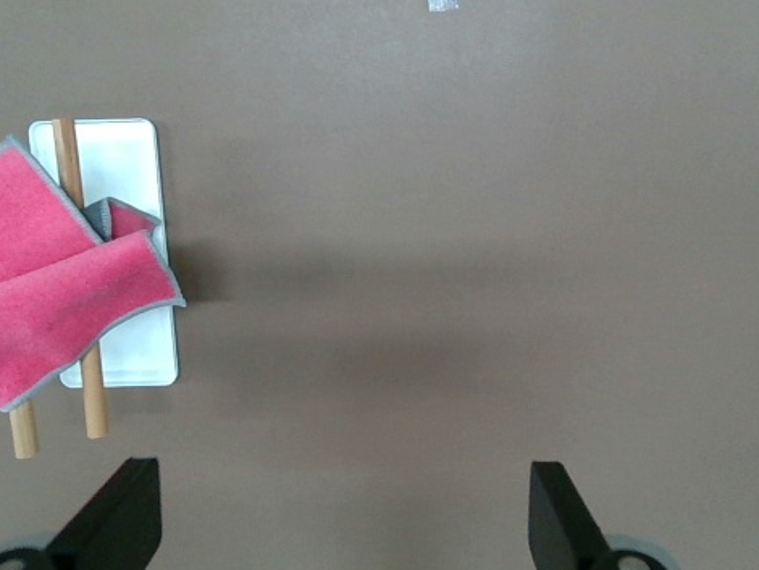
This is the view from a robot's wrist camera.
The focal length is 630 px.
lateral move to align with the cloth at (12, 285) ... left: 0.24 m
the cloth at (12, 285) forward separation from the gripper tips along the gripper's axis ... 0.25 m
